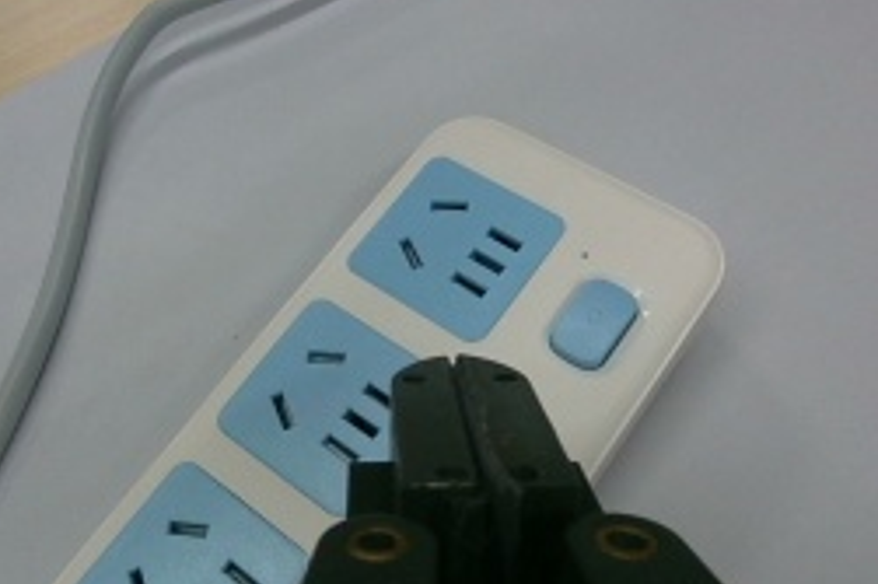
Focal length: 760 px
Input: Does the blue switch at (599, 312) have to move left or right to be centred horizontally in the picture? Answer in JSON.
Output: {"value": "left"}
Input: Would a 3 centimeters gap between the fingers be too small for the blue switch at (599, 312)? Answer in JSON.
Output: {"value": false}
